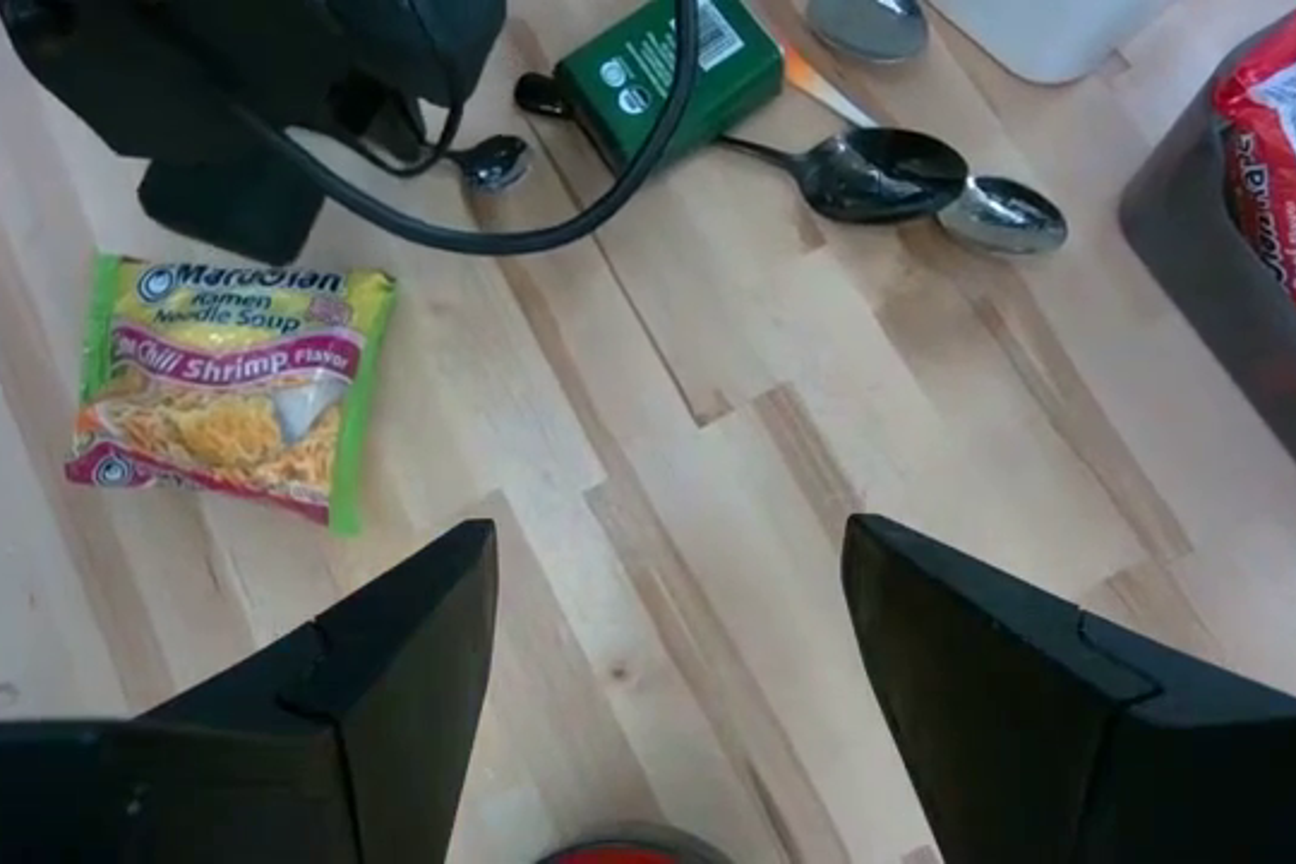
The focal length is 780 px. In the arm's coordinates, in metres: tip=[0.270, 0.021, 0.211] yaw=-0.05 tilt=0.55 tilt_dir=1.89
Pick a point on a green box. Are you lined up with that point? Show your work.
Green box: at (613, 73)
Where the gripper would land: (755, 553)
Gap right in the picture ≈ -0.052 m
Gap up in the picture ≈ 0.199 m
Picture right, in the arm's axes = (cos(yaw), sin(yaw)) = (cos(-0.05), sin(-0.05)) = (0.999, -0.050)
Picture up, in the arm's axes = (-sin(yaw), cos(yaw)) = (0.050, 0.999)
Move = gap right * picture right + gap up * picture up = -0.052 * (0.999, -0.050) + 0.199 * (0.050, 0.999) = (-0.042, 0.201) m
New position = tip + move = (0.270, 0.021) + (-0.042, 0.201) = (0.228, 0.222) m
Length of the move = sqrt((-0.042)^2 + 0.201^2) = 0.205 m
Lined up (within 0.02 m)? 0.205 >= 0.02, so no
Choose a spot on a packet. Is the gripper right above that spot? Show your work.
Packet: at (229, 349)
Where the gripper would land: (755, 553)
Gap right in the picture ≈ -0.210 m
Gap up in the picture ≈ 0.083 m
Picture right, in the arm's axes = (cos(yaw), sin(yaw)) = (cos(-0.05), sin(-0.05)) = (0.999, -0.050)
Picture up, in the arm's axes = (-sin(yaw), cos(yaw)) = (0.050, 0.999)
Move = gap right * picture right + gap up * picture up = -0.210 * (0.999, -0.050) + 0.083 * (0.050, 0.999) = (-0.206, 0.093) m
New position = tip + move = (0.270, 0.021) + (-0.206, 0.093) = (0.064, 0.114) m
Length of the move = sqrt((-0.206)^2 + 0.093^2) = 0.226 m
Lined up (within 0.02 m)? 0.226 >= 0.02, so no
